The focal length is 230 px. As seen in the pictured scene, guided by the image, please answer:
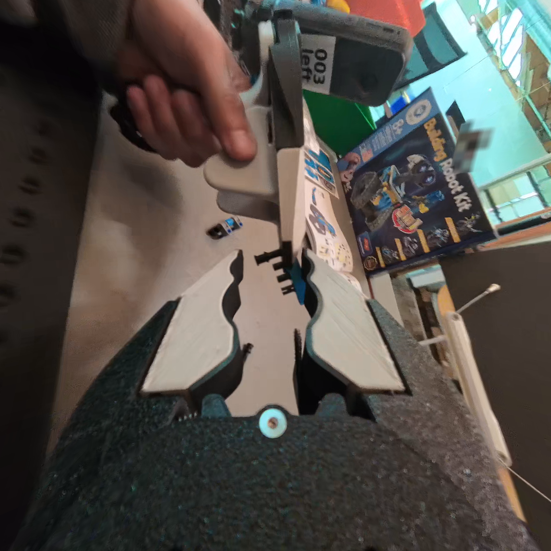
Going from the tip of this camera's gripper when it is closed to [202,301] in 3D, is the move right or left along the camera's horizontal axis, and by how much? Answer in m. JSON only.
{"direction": "left", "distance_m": 0.028}

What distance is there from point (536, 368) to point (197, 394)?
0.49 meters

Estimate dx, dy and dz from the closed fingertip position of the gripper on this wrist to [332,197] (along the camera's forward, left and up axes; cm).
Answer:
(36.2, -12.8, 15.7)

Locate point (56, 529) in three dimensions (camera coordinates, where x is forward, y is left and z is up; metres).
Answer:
(0.038, 0.036, -0.042)

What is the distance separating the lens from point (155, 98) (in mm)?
144

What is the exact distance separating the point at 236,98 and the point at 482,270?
48.9 cm

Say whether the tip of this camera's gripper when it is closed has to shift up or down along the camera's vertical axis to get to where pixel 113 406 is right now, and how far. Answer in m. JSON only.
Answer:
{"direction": "down", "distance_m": 0.048}

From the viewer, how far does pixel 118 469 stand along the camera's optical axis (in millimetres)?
45

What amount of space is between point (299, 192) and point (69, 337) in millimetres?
161

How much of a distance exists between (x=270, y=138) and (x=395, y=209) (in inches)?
16.84

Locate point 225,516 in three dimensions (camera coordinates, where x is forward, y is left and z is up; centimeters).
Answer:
(3.9, 0.8, -4.1)

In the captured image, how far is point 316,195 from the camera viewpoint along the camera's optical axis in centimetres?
45.3

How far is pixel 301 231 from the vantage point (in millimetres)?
139

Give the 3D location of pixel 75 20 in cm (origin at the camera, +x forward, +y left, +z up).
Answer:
(13.5, 11.7, 14.9)

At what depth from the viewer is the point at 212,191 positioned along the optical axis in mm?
258

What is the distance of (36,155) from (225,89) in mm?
118

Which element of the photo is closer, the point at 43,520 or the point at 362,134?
the point at 43,520

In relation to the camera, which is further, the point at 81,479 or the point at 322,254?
the point at 322,254

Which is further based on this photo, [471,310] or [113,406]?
[471,310]

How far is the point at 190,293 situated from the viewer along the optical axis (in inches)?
3.82

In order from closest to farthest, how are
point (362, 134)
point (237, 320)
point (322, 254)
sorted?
point (237, 320)
point (322, 254)
point (362, 134)

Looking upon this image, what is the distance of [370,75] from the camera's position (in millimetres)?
170

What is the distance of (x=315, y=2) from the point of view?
282mm

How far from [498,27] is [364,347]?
614.0 cm

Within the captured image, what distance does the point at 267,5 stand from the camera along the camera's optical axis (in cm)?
15.5

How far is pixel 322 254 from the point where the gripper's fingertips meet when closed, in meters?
0.24

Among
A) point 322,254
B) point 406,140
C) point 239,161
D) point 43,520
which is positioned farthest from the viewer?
point 406,140
